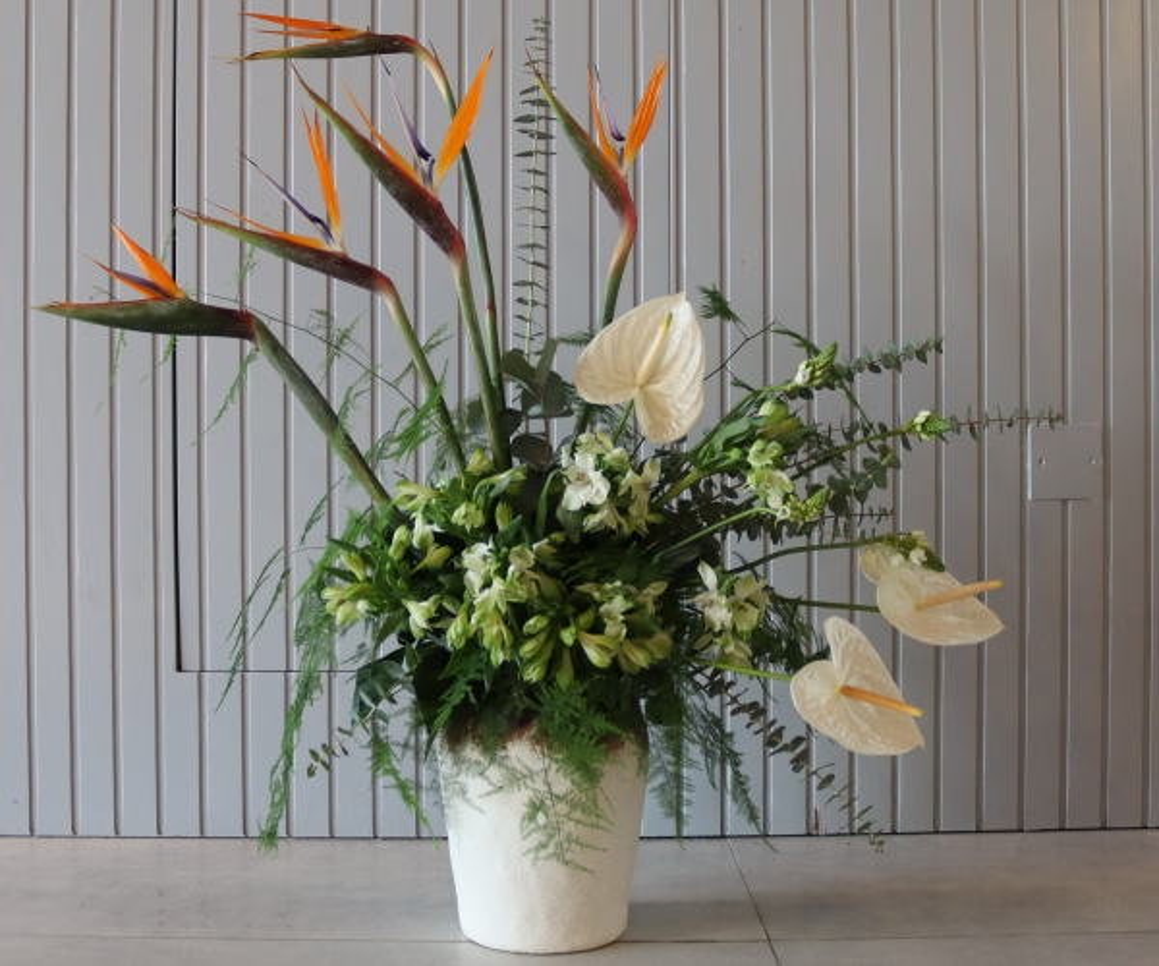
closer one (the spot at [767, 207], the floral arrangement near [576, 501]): The floral arrangement near [576, 501].
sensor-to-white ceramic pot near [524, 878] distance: 114 centimetres.
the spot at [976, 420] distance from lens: 147 centimetres.
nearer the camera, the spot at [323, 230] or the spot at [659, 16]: The spot at [323, 230].
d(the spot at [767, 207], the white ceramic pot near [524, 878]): 82 centimetres.
